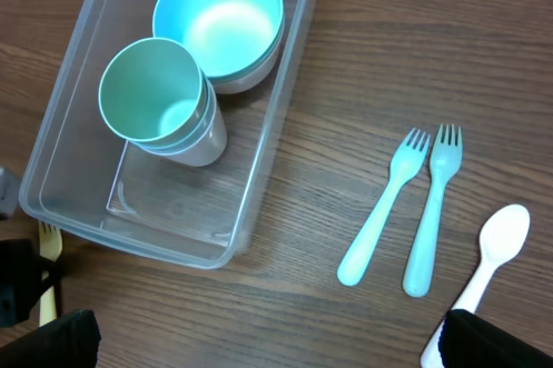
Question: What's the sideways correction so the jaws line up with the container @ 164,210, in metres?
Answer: 0.104 m to the left, more or less.

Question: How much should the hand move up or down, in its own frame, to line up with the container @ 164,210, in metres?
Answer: Go 0.094 m down.

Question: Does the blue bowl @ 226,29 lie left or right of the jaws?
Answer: Should be left.

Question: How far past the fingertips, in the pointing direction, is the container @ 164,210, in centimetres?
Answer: That'd be 25.8 cm.

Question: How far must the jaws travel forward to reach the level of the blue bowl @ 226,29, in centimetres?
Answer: Roughly 33.5 cm ahead of the tips.

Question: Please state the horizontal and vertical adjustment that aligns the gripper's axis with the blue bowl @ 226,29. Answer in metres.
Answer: It's 0.041 m to the left and 0.076 m up in the gripper's frame.

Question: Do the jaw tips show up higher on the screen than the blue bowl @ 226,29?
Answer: No.

